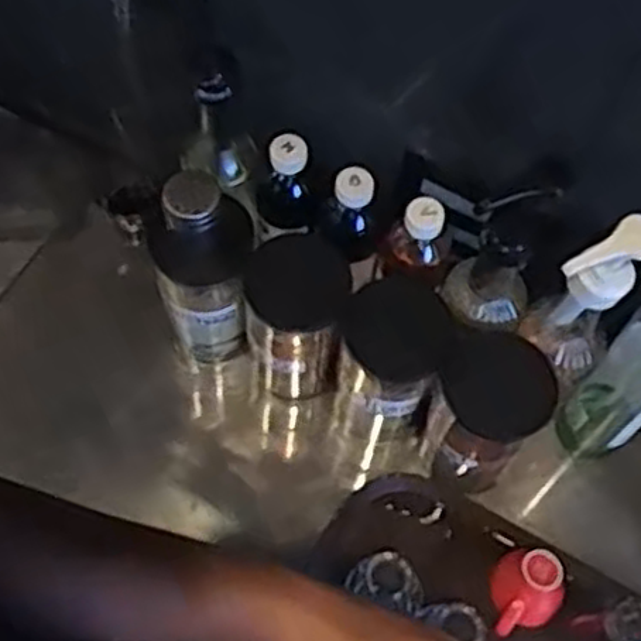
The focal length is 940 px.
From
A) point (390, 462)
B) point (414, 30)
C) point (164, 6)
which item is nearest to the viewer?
point (414, 30)

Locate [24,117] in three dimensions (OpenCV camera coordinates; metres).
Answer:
(-0.351, -0.240, 1.096)

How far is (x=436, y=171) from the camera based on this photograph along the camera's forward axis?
77.4 cm

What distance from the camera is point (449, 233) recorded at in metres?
0.827

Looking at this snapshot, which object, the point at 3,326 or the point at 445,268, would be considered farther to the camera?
the point at 3,326

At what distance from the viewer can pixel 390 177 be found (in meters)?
0.799

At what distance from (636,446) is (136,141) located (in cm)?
61.0

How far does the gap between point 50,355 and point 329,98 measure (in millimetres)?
438

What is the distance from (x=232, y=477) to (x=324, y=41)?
461 mm

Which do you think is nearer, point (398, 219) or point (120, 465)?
point (398, 219)

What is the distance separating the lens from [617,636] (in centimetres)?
79.2

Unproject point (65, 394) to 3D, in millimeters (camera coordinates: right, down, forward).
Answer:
(-269, 78, 990)

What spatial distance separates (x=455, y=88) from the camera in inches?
27.59

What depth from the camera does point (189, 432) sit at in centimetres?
98.2

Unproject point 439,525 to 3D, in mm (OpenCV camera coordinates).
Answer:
(112, 192, 895)

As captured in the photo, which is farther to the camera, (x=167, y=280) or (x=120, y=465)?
(x=120, y=465)

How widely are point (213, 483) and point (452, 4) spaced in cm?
53.3

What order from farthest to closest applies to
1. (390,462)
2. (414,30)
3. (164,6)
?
(390,462)
(164,6)
(414,30)

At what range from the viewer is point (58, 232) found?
1.007 meters

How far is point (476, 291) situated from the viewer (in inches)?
31.72

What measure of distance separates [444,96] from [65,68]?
48.4 cm

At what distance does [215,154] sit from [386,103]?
0.180m

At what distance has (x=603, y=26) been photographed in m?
0.606
